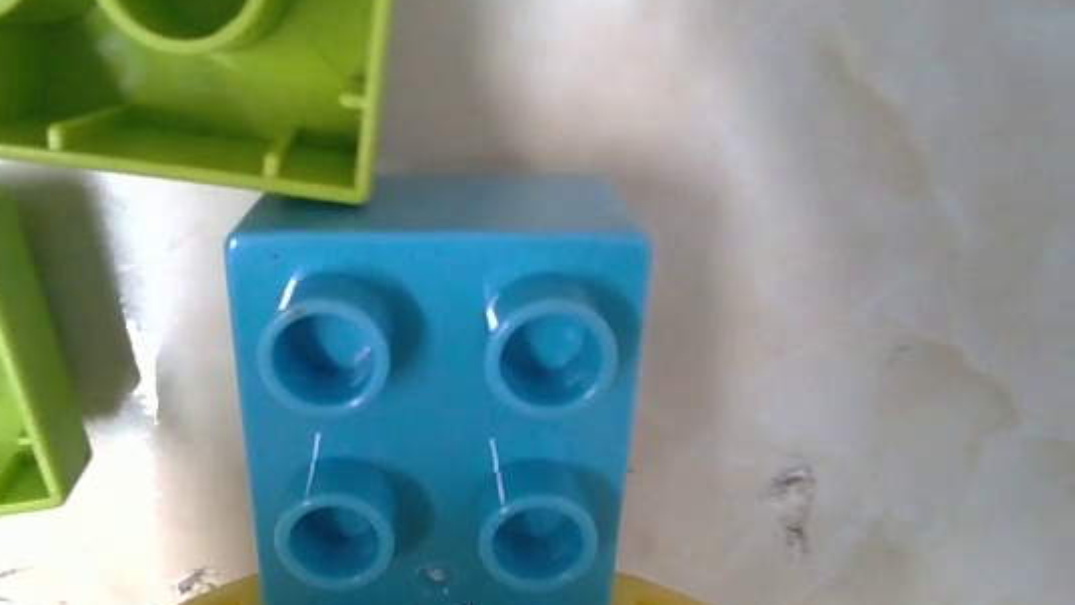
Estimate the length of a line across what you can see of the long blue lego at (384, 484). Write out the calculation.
Real size: about 3.3 cm
Edges: (251, 484), (623, 484)
Size in pixels = 623 - 251 = 372 px
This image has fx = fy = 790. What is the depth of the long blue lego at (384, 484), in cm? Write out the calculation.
Depth = focal length * real size / size in pixels = 790 * 3.3 / 372 = 7.0 cm
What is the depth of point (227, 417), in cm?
9.3
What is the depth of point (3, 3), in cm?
6.4
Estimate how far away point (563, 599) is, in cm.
7.3
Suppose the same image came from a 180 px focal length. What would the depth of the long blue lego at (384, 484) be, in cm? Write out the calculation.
Depth = focal length * real size / size in pixels = 180 * 3.3 / 372 = 1.6 cm
